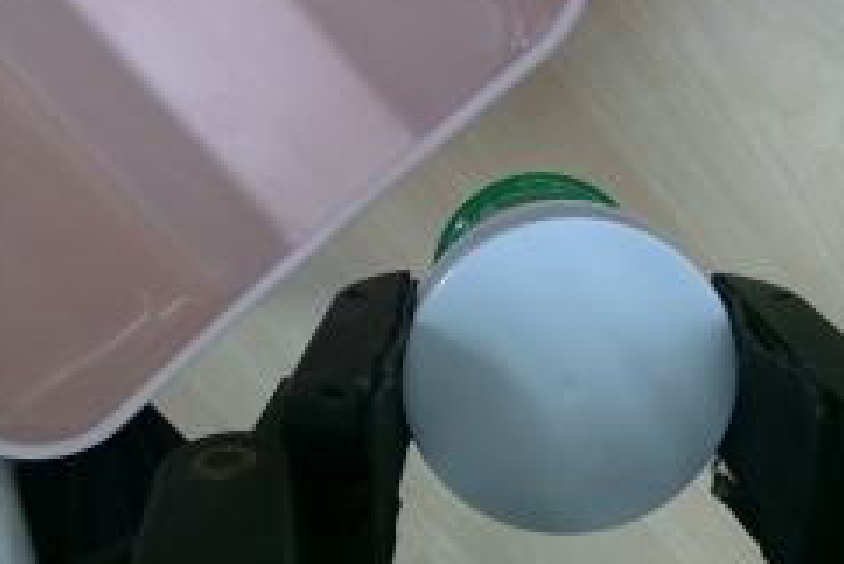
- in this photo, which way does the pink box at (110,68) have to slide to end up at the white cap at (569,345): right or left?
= right
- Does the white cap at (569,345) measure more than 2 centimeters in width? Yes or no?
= yes
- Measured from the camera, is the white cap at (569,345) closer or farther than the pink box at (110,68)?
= closer
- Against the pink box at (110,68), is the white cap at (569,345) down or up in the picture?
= down
